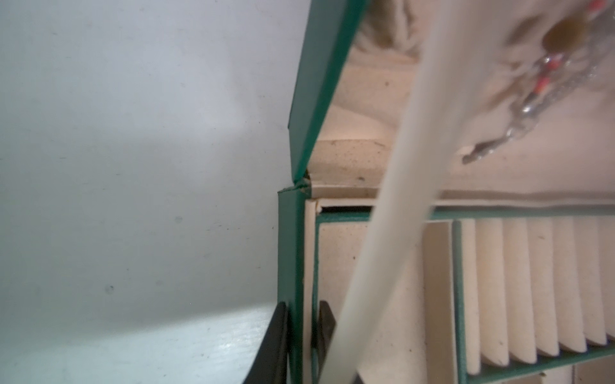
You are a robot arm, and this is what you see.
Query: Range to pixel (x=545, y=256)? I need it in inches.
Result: 5.0 inches
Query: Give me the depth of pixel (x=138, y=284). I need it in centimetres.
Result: 11.4 centimetres
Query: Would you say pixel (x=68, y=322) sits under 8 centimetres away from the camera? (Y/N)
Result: N
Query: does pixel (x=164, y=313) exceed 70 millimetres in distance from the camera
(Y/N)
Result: Y
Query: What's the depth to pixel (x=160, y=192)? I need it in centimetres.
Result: 11.8 centimetres
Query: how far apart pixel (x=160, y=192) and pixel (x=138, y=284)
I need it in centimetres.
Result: 4.7 centimetres
